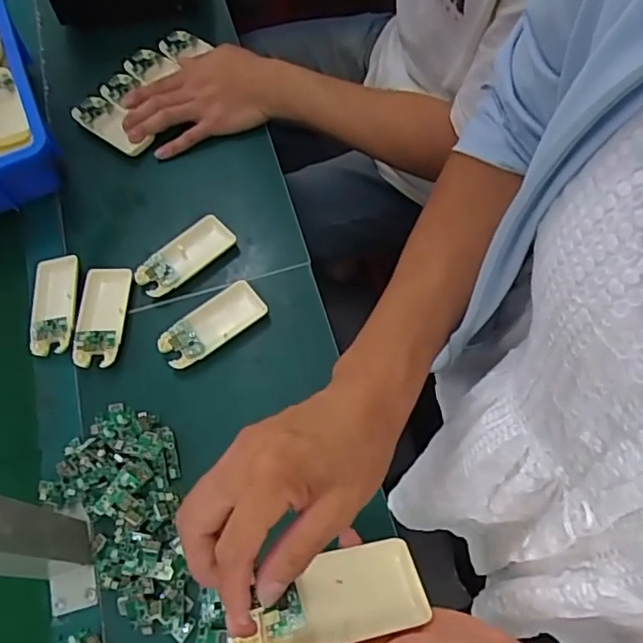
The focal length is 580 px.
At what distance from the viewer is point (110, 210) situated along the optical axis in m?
0.645

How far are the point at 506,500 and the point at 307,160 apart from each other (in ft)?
2.369

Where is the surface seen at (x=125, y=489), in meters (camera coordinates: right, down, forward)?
(-0.168, 0.144, 0.490)

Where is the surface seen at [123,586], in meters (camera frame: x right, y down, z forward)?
(-0.161, 0.215, 0.463)

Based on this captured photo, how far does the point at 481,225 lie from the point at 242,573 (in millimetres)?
221

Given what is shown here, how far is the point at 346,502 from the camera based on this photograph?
0.275 meters

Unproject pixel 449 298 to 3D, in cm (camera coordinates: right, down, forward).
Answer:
(6.9, -1.2, 31.4)

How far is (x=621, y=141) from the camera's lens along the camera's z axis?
0.171 metres

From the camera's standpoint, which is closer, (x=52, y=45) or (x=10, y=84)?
(x=10, y=84)

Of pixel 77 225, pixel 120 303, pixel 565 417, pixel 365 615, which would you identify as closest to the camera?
pixel 565 417

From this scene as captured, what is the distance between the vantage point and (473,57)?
559 millimetres

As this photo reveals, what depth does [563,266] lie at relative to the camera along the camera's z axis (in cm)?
19.0

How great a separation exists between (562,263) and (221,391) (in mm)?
403

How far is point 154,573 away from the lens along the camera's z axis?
1.507 feet

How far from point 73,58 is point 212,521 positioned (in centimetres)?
76.0

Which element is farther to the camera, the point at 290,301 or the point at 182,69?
the point at 182,69

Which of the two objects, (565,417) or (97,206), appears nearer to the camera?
(565,417)

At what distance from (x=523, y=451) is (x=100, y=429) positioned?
397mm

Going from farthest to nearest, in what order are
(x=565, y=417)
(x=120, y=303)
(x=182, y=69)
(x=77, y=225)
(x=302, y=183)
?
(x=302, y=183)
(x=182, y=69)
(x=77, y=225)
(x=120, y=303)
(x=565, y=417)

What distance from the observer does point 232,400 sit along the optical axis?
0.542 metres

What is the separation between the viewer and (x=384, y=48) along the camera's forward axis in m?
0.817

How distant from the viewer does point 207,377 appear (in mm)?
548

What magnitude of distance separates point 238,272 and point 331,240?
0.283 meters
